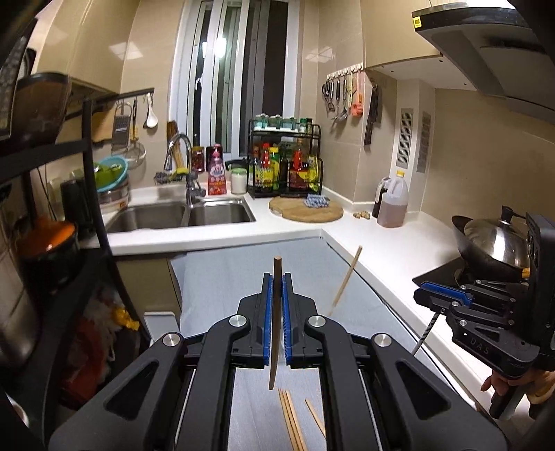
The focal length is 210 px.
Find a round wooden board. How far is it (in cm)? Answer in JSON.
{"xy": [291, 209], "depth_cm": 95.3}
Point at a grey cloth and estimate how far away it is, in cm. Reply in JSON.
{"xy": [218, 278], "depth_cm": 58.4}
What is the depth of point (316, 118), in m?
1.18
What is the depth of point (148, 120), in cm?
90.7
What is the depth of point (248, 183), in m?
1.19
